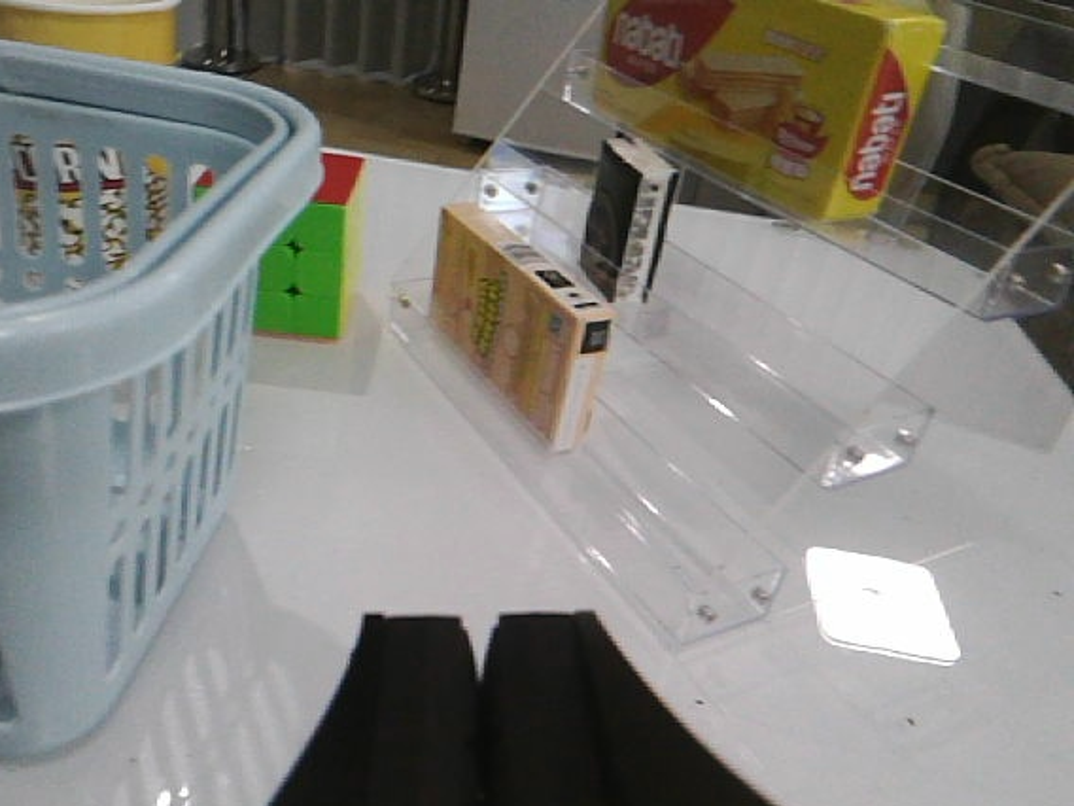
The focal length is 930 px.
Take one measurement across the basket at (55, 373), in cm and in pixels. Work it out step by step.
Physical size ≈ 25.3 cm
Edge pixels: (92, 59), (92, 729)
Apparent size = 729 − 59 = 670 px
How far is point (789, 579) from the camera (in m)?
0.449
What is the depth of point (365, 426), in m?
0.514
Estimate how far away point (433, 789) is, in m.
0.079
